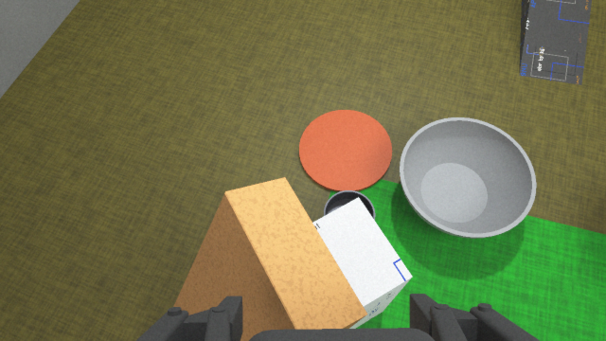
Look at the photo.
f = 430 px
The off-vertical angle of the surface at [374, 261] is 90°.
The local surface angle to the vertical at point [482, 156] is 36°.
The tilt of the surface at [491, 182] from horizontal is 49°.
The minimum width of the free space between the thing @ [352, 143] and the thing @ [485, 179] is 26 mm.
